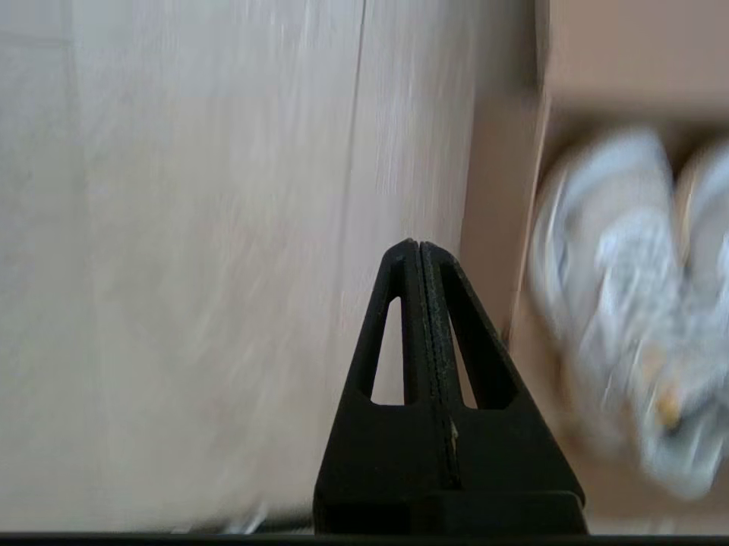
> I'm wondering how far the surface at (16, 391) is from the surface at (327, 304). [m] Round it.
0.28 m
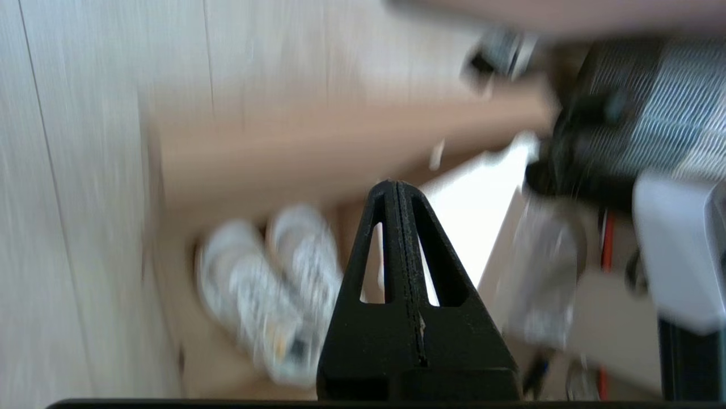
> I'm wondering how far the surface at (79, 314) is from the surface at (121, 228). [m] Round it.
0.11 m
